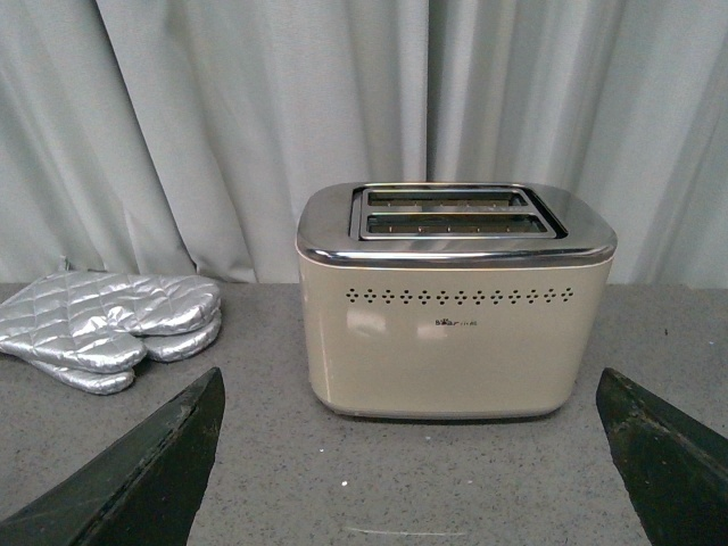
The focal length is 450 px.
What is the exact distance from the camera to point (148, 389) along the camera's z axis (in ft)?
1.531

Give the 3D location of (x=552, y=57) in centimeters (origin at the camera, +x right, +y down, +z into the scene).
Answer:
(20.7, -24.4, 49.6)

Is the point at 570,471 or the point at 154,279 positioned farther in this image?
the point at 154,279

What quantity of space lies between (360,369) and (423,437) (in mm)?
93

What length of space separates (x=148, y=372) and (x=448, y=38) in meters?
0.482

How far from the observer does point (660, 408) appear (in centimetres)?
8.3

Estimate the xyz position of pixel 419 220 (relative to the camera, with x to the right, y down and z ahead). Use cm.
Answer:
(4.6, -4.9, 38.5)

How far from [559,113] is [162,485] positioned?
56.1 cm

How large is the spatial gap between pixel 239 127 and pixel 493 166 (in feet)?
1.029

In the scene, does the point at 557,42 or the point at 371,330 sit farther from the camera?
the point at 557,42

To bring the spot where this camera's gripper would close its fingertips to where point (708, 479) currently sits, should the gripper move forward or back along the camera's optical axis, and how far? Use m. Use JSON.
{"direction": "back", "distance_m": 0.029}

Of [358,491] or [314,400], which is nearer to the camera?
[358,491]

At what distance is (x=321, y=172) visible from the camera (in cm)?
54.2

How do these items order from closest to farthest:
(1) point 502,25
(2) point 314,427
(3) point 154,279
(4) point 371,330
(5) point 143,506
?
(5) point 143,506
(4) point 371,330
(2) point 314,427
(1) point 502,25
(3) point 154,279

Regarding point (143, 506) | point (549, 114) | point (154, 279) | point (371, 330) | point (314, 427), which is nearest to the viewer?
point (143, 506)

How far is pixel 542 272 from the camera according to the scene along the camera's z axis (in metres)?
0.327

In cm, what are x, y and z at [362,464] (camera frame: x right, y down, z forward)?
(-0.2, 15.9, 38.5)

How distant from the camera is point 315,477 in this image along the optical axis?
37.4cm

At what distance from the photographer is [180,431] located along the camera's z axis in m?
0.078

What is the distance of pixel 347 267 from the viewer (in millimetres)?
326

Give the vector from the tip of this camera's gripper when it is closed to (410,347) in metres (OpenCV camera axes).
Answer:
(0.029, 0.033, 0.264)

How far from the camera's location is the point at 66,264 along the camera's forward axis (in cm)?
62.2

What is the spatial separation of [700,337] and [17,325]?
777 mm

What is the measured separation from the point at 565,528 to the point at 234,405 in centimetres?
30.5

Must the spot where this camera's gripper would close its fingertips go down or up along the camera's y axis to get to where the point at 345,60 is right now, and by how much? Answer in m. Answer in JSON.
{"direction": "up", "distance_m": 0.251}

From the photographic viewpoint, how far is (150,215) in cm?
57.0

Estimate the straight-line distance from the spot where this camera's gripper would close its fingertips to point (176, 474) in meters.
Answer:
0.048
